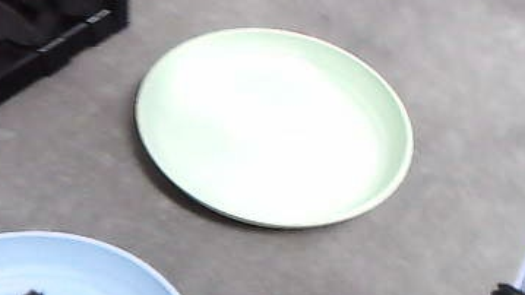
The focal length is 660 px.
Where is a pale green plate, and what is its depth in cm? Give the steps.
Position in the image: (266, 123)
Opposite edges: (138, 128), (411, 128)
Size in the image = 411 - 138 = 273 px
Actual size: about 20.7 cm
Distance from the camera = focal length * actual size / size in the image = 660 * 20.7 / 273 = 50.0 cm
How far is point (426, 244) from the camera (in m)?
0.45
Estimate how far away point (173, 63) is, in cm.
50.1
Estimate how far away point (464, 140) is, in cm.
52.6
